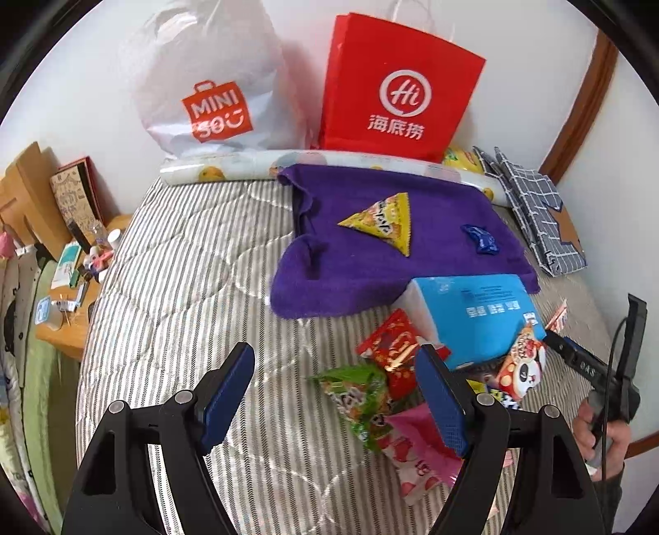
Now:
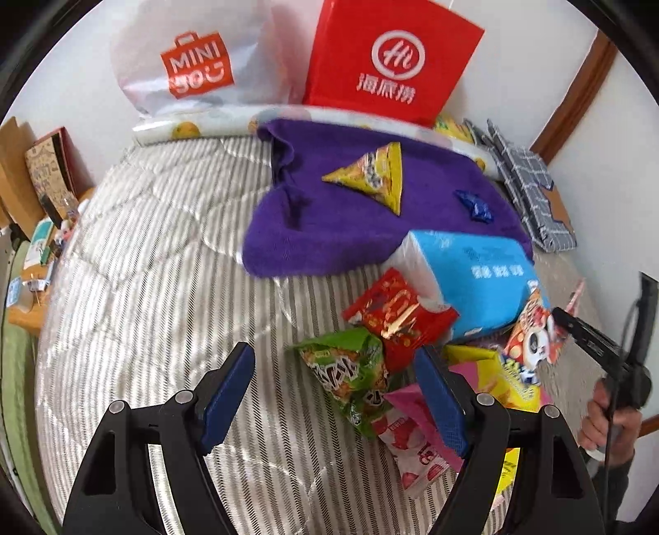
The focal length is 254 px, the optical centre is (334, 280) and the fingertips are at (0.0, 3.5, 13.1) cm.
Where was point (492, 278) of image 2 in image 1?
[487, 316]
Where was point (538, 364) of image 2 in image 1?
[528, 390]
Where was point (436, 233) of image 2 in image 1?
[437, 279]
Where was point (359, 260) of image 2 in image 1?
[371, 301]
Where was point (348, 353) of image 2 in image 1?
[357, 384]
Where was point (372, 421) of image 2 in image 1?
[376, 438]
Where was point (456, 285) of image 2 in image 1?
[452, 326]
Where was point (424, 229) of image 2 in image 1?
[427, 273]
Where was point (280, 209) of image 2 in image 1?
[301, 258]
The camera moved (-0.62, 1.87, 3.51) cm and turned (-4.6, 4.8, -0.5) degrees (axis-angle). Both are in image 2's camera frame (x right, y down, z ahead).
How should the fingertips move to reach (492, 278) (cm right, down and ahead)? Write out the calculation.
In image 1: (487, 316)
Lens distortion: significant, but it mostly cancels in the depth
With the camera's turn undone = (487, 316) rotated by (4.6, -4.8, 0.5) degrees = (458, 295)
Shift in x = 458 − 492 = -34 px
Pixels from centre = 458 − 334 = 124 px
Depth = (focal length × move right − pixels from centre × move ahead) / shift = (254 × (-0.62) − 124 × 3.51) / (-34) = (-157.48 − 435.24) / (-34) = -592.72 / (-34) = 17.4 cm
Right of the camera ≈ 12.6 cm
Down from the camera ≈ -0.1 cm
From the fingertips = (right, down, depth) − fingertips = (12.6, -0.1, 17.4) − (0.0, 3.5, 13.1) = (12.6, -3.6, 4.3) cm
Between the fingers? no
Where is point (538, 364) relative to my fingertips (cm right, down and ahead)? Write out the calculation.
In image 1: (528, 390)
Lens distortion: significant, but it mostly cancels in the depth
With the camera's turn undone = (528, 390) rotated by (4.6, -4.8, 0.5) degrees = (490, 363)
Shift in x = 490 − 538 = -48 px
Pixels from centre = 490 − 334 = 156 px
Depth = (focal length × move right − pixels from centre × move ahead) / shift = (254 × (-0.62) − 156 × 3.51) / (-48) = (-157.48 − 547.56) / (-48) = -705.04 / (-48) = 14.7 cm
Right of the camera ≈ 16.5 cm
Down from the camera ≈ 6.8 cm
From the fingertips = (right, down, depth) − fingertips = (16.5, 6.8, 14.7) − (0.0, 3.5, 13.1) = (16.5, 3.3, 1.6) cm
Between the fingers? no
